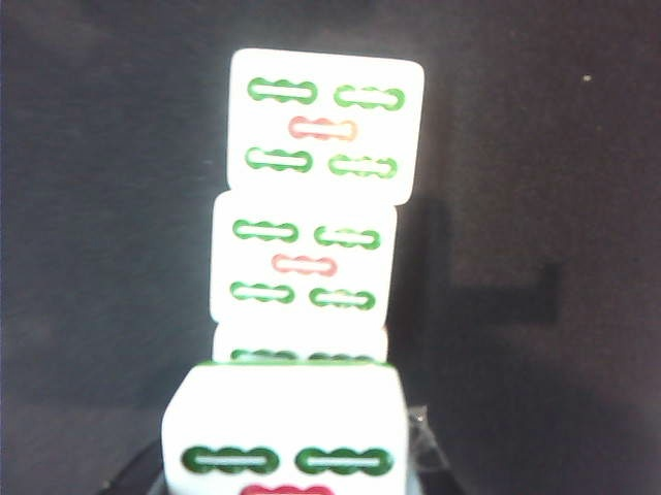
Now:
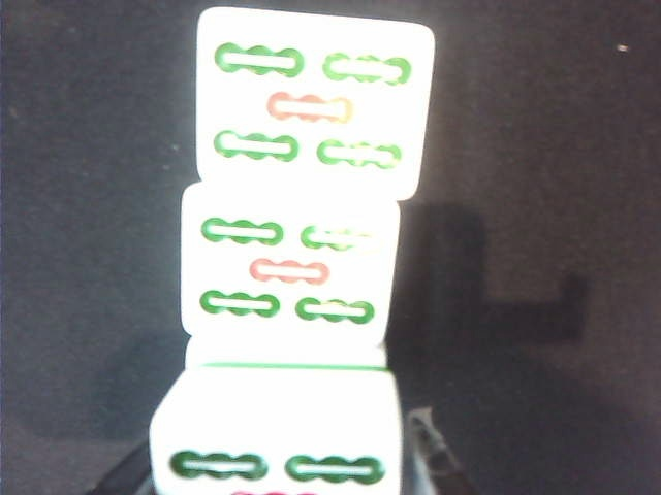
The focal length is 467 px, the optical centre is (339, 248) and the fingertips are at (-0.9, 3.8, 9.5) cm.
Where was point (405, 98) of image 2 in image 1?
[400, 121]
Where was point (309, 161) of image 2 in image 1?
[321, 172]
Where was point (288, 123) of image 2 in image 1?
[305, 141]
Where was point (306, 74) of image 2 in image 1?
[319, 102]
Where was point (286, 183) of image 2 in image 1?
[302, 190]
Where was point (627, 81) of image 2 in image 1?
[593, 106]
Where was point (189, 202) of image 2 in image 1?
[219, 208]
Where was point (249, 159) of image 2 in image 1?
[272, 170]
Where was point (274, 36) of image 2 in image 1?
[295, 72]
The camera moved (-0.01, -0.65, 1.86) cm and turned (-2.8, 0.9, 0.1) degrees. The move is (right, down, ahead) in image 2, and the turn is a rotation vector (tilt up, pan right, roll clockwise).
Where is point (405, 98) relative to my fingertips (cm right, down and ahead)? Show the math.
Match in image 1: (400, 121)
Lens distortion: small
Corrected for the turn = (400, 121) rotated by (2.8, -0.9, -0.1) degrees = (393, 96)
Shift in x = 393 - 405 = -12 px
Pixels from centre = 393 - 339 = 54 px
Depth = (focal length * move right - pixels from centre * move ahead) / shift = (467 * (-0.01) - 54 * 1.86) / (-12) = (-4.67 - 100.44) / (-12) = -105.11 / (-12) = 8.8 cm
Right of the camera = (x - centre x) * depth / focal length = (405 - 339) * 8.8 / 467 = 1.2 cm
Down from the camera = (y - centre y) * depth / focal length = (98 - 248) * 8.8 / 467 = -2.8 cm
From the fingertips = (right, down, depth) - fingertips = (1.2, -2.8, 8.8) - (-0.9, 3.8, 9.5) = (2.1, -6.6, -0.7) cm
Between the fingers? no
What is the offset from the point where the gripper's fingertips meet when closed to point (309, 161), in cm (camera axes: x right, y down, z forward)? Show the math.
Match in image 1: (321, 172)
Lens distortion: small
Corrected for the turn = (321, 172) rotated by (2.8, -0.9, -0.1) degrees = (313, 148)
Shift in y = 148 - 161 = -13 px
Pixels from centre = 148 - 248 = -100 px
Depth = (focal length * move down - pixels from centre * move ahead) / shift = (467 * (-0.65) - (-100) * 1.86) / (-13) = (-303.55 - (-186)) / (-13) = -117.55 / (-13) = 9.0 cm
Right of the camera = (x - centre x) * depth / focal length = (309 - 339) * 9.0 / 467 = -0.6 cm
Down from the camera = (y - centre y) * depth / focal length = (161 - 248) * 9.0 / 467 = -1.7 cm
From the fingertips = (right, down, depth) - fingertips = (-0.6, -1.7, 9.0) - (-0.9, 3.8, 9.5) = (0.3, -5.5, -0.5) cm
Between the fingers? no
